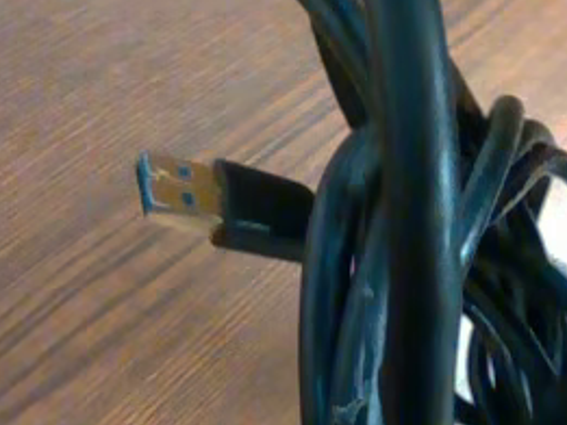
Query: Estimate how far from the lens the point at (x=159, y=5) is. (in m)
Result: about 0.307 m
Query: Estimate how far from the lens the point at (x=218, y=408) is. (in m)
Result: about 0.256 m
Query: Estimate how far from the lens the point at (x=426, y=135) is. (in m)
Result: about 0.067 m
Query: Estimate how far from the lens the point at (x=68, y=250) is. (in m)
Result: about 0.262 m
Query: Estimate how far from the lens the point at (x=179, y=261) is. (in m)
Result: about 0.271 m
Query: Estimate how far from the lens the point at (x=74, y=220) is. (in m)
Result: about 0.266 m
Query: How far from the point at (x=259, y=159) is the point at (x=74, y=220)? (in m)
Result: about 0.076 m
